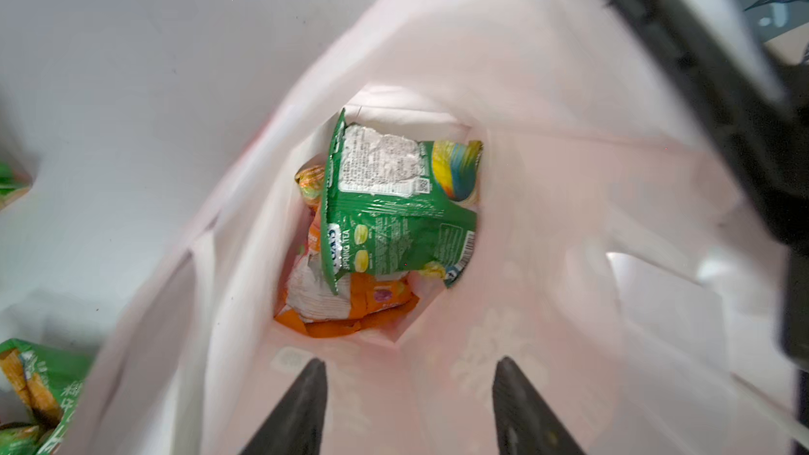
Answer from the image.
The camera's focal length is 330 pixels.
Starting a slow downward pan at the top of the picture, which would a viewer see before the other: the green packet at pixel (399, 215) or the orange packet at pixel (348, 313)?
The green packet.
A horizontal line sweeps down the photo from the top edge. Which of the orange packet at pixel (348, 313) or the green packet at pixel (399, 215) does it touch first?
The green packet.
